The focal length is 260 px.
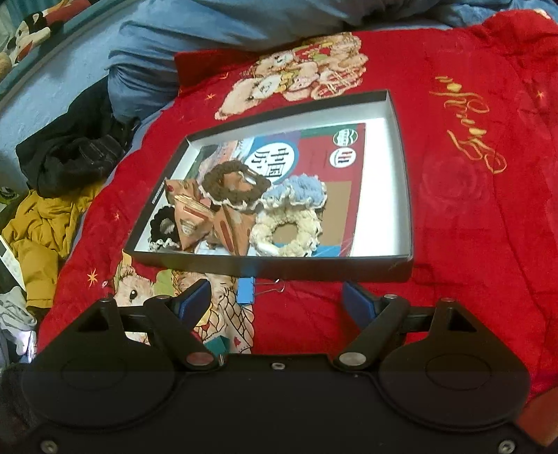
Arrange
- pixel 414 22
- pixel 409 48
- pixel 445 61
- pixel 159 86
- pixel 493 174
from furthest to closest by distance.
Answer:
pixel 159 86 → pixel 414 22 → pixel 409 48 → pixel 445 61 → pixel 493 174

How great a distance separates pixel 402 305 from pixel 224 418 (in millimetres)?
71

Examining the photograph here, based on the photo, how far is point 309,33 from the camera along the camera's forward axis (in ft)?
1.62

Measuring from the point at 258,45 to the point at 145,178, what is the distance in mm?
415

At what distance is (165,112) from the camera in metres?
0.58

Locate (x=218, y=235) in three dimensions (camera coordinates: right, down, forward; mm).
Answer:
(-55, 15, 238)

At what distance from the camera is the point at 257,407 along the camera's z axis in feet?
0.14

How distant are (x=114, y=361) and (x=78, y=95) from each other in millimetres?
887

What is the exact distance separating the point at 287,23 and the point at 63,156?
25.92 inches

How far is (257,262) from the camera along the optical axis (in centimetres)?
20.6

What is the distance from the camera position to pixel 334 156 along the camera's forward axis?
278 mm

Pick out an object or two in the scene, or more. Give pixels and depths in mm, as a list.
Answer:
- box (279, 267): 205 mm

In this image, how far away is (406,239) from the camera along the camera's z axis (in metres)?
0.19

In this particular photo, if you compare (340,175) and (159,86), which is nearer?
(340,175)

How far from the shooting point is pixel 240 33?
1.636 feet

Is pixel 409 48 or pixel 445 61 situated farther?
pixel 409 48

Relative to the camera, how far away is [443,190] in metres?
0.20

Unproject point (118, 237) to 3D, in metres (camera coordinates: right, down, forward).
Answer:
(-0.265, 0.031, 0.376)
